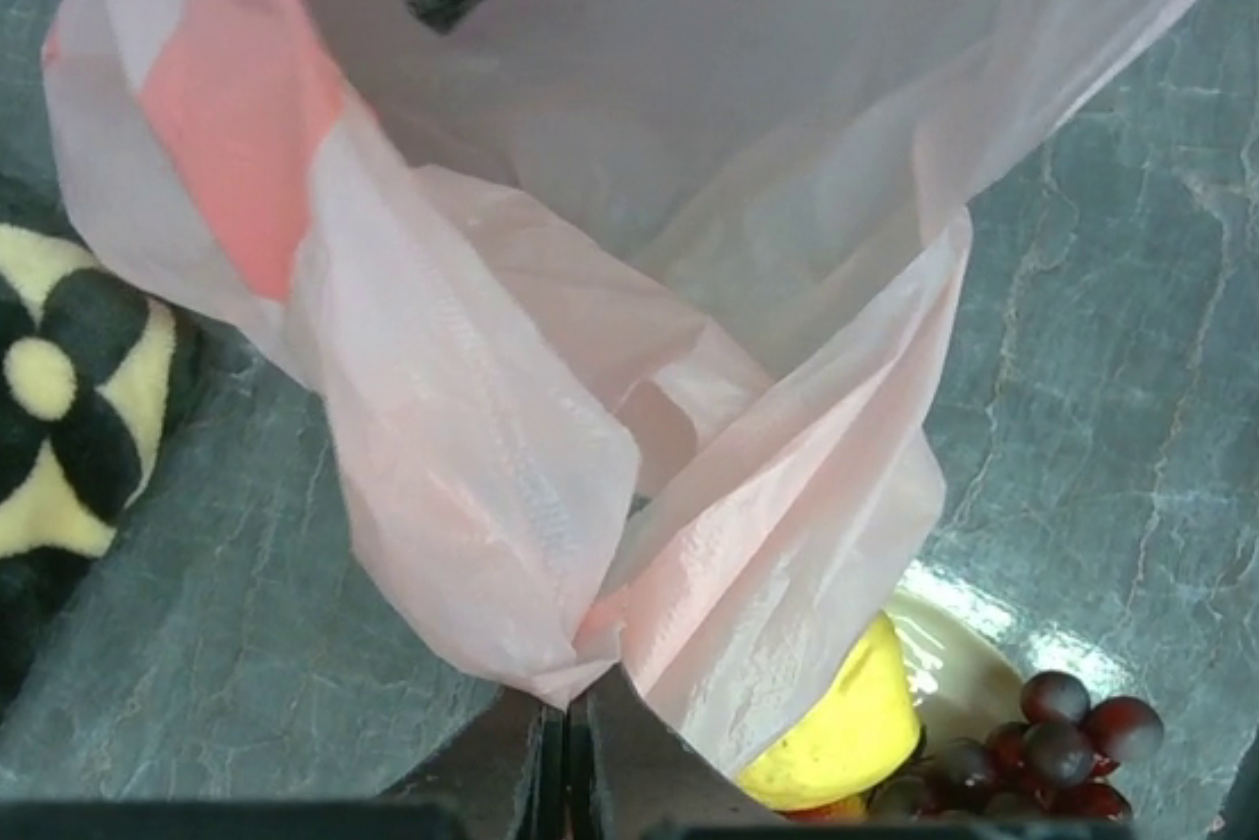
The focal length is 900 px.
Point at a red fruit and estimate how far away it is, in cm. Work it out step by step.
Position in the image: (1125, 729)
Edges: (1101, 752), (1148, 705)
Size in the image = √((1148 − 1101)² + (752 − 705)²) = 66 px
True size ≈ 2.0 cm
Distance from the camera = focal length × true size ÷ size in the image = 900 × 2.0 ÷ 66 = 27.3 cm
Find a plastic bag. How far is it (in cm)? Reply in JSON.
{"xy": [504, 520], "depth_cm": 12.3}
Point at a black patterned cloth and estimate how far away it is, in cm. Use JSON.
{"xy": [12, 381], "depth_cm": 26.9}
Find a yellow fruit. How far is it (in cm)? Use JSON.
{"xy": [852, 740], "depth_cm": 25.4}
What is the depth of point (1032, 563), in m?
0.334
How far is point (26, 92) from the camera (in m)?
0.343
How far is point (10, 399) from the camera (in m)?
0.269
